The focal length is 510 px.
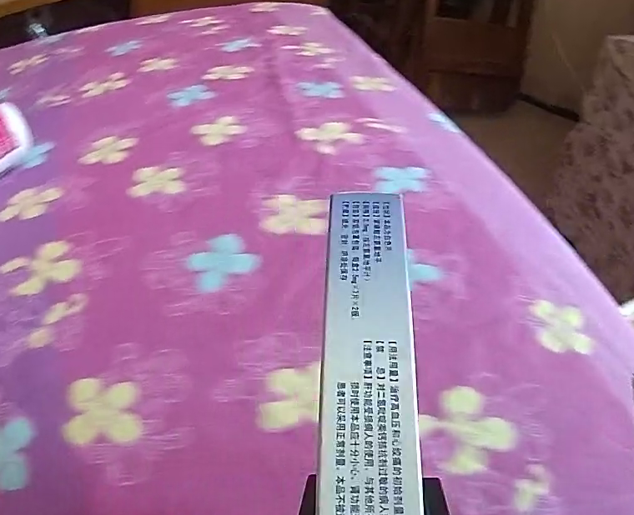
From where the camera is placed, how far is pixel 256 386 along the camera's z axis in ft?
0.704

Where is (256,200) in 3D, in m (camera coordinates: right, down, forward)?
(-0.037, -0.035, 0.311)

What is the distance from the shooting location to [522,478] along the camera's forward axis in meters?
0.188

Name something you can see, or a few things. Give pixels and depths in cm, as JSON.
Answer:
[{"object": "flat silver medicine box", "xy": [369, 410], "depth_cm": 8.6}, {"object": "pink flowered table cover", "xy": [44, 326], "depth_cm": 23.1}]

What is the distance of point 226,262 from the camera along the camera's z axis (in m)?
0.270

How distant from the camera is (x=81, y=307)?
24.1 cm

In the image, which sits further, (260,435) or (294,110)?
(294,110)

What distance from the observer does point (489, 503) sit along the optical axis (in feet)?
0.588

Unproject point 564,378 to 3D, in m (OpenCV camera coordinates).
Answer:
(0.123, 0.057, 0.229)

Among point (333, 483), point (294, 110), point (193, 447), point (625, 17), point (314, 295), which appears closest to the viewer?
point (333, 483)

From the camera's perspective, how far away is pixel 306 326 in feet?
0.790

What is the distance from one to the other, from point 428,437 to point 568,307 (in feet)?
0.423

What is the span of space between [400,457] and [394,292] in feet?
0.116

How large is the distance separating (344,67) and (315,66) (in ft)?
0.093

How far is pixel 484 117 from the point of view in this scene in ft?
4.790

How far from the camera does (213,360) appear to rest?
22.3 cm

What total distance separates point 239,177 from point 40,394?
183 millimetres

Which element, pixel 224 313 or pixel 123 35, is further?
pixel 123 35
